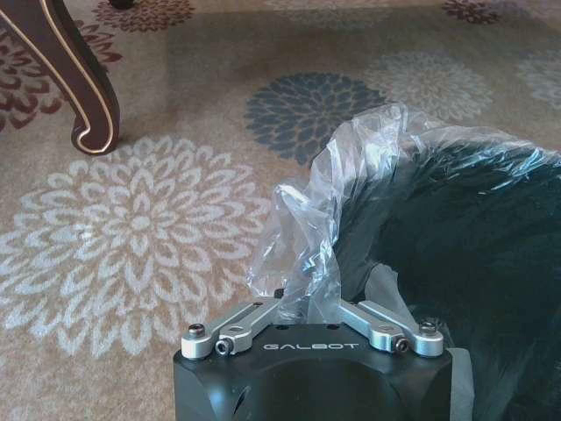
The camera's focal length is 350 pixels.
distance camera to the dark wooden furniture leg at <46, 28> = 50 centimetres.
